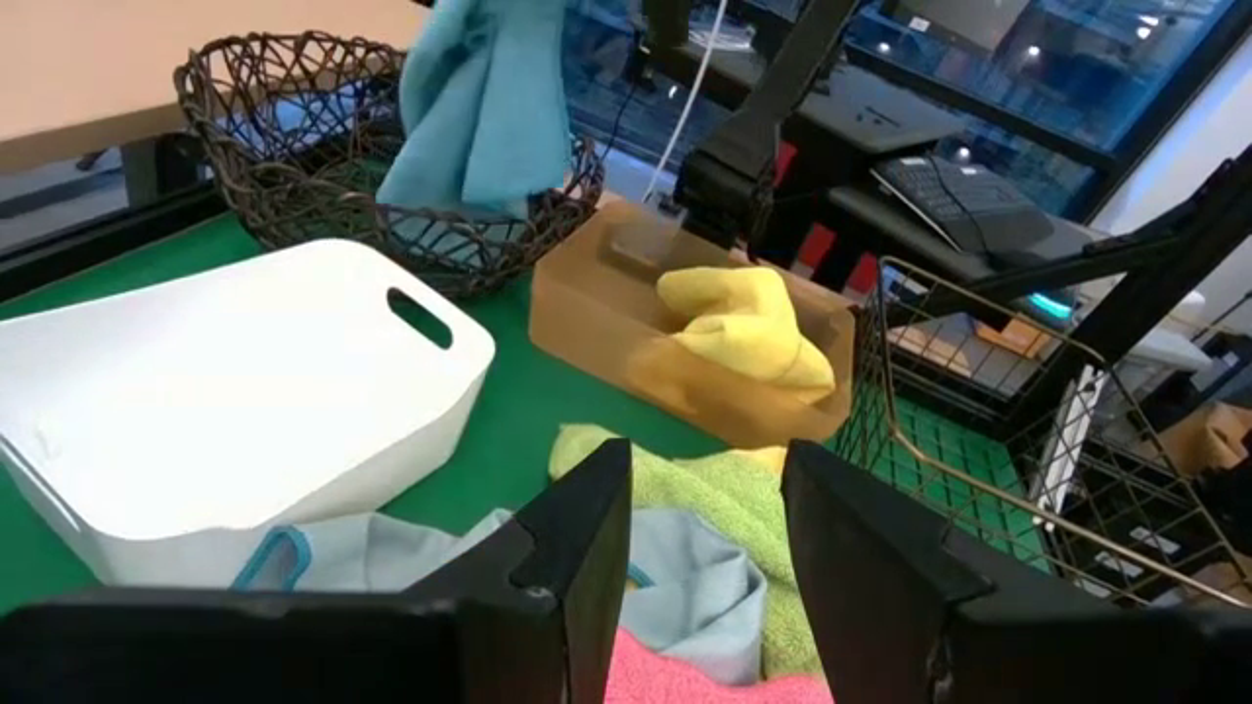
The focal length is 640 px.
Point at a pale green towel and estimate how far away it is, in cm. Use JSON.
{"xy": [724, 485], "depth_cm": 35.0}
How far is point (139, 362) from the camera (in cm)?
30.8
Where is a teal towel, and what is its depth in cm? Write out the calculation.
Location: (484, 153)
Edge pixels: (399, 99), (566, 111)
Apparent size = √((566 − 399)² + (111 − 99)²) = 167 px
True size ≈ 11.9 cm
Distance from the camera = focal length × true size / apparent size = 640 × 11.9 / 167 = 45.6 cm
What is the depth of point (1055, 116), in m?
2.661
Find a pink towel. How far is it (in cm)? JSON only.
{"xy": [640, 673], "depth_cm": 22.4}
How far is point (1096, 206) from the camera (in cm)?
262.1
